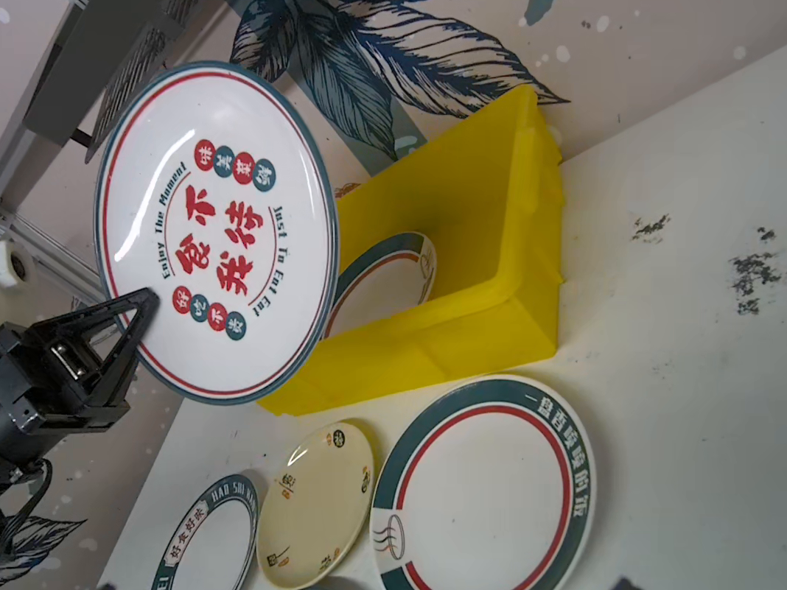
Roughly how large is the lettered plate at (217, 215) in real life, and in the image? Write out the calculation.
Real span ≈ 20.1 cm
Opposite edges: (160, 78), (274, 388)
Span in the image = √((274 − 160)² + (388 − 78)²) = 330 px
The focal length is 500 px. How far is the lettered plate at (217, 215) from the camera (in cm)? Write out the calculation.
Depth = focal length × real span / span in the image = 500 × 20.1 / 330 = 30.5 cm
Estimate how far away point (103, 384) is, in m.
0.332
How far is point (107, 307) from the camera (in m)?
0.342
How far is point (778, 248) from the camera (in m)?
0.320
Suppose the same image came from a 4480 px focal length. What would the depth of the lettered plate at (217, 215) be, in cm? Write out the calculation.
Depth = focal length × real span / span in the image = 4480 × 20.1 / 330 = 272.9 cm
